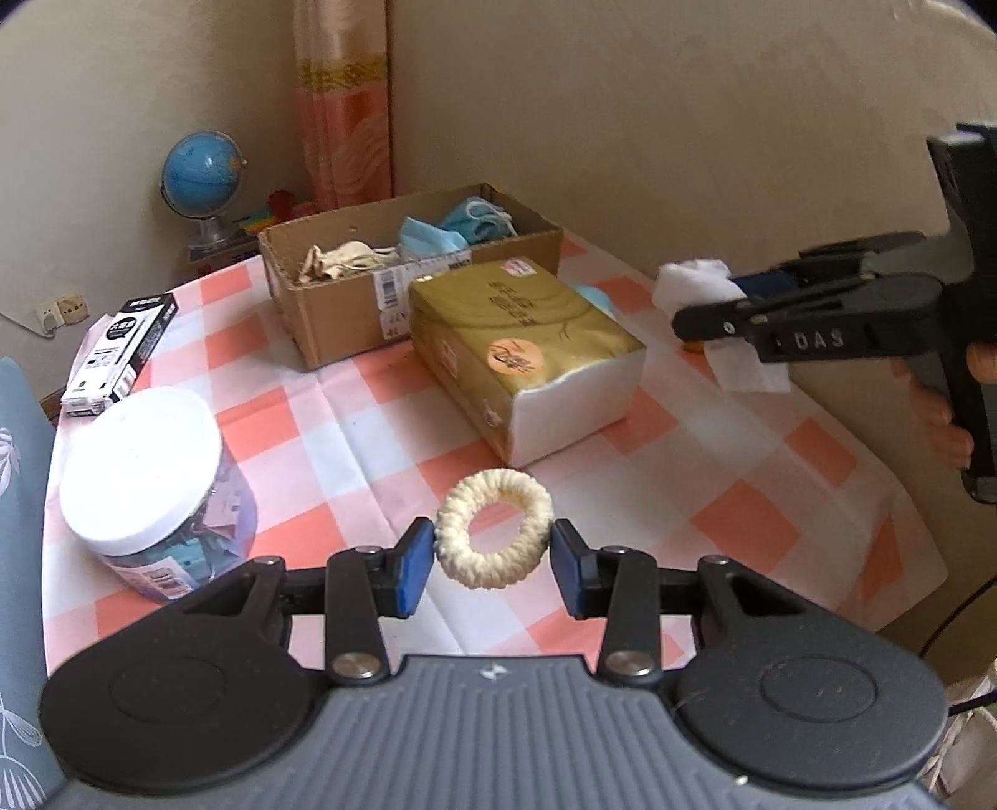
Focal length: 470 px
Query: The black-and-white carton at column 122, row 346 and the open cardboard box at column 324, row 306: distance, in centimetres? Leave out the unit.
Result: 22.0
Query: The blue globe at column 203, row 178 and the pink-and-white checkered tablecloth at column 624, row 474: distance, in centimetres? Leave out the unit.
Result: 104.5
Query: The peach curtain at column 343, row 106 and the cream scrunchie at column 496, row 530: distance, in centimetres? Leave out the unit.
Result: 83.3
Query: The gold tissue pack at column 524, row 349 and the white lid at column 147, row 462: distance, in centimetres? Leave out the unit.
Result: 20.1
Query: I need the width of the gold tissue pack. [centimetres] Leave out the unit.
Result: 10.4
